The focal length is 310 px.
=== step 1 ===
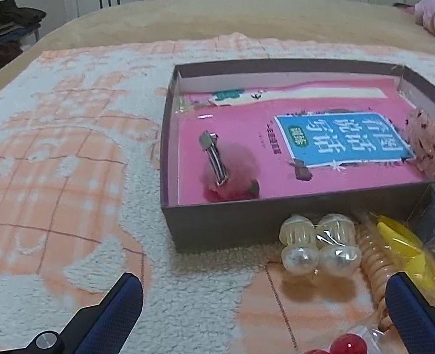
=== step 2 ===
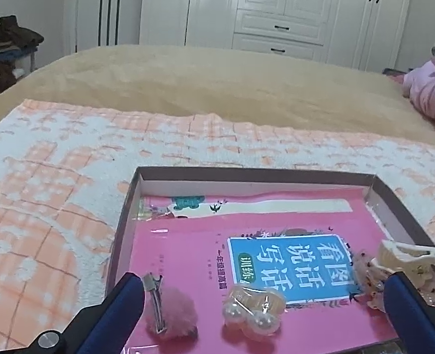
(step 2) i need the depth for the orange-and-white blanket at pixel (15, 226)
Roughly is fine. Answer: Approximately 28 cm.
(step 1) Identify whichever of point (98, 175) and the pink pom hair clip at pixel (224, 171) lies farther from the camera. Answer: Point (98, 175).
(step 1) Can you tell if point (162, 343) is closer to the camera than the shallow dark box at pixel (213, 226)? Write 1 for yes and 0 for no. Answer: 1
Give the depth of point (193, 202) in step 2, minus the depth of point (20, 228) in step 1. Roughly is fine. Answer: 15 cm.
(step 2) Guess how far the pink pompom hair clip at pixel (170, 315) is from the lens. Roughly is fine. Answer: Approximately 19 cm.
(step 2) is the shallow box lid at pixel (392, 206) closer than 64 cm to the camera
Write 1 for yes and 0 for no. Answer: 1
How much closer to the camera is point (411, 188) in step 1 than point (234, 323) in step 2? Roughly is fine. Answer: 5 cm.
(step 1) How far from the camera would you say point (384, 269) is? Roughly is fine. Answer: Approximately 14 cm.
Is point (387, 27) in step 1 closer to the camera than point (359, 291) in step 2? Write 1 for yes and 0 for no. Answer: 0
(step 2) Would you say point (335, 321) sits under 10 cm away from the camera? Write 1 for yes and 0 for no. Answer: 0
